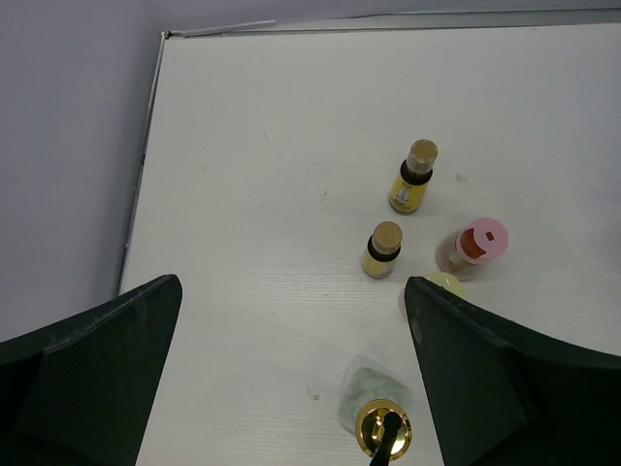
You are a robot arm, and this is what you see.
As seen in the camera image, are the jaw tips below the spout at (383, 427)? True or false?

False

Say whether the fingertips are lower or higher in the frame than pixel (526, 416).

Higher

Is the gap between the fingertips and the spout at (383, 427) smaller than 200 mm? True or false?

True

